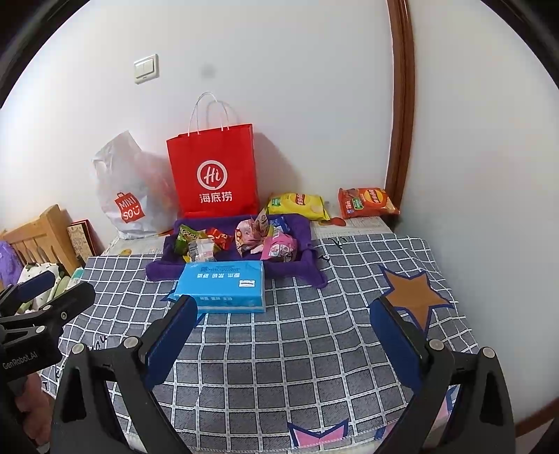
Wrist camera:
**Is the spot at pixel [309, 179] more remote from the camera than the spot at pixel [433, 89]? Reply YES or NO.**
YES

**So how far away from us is the spot at pixel [194, 337] in this picture?**
31.5 centimetres

**How far off is the spot at pixel [314, 115] from the spot at pixel [414, 158]?**
34.7 centimetres

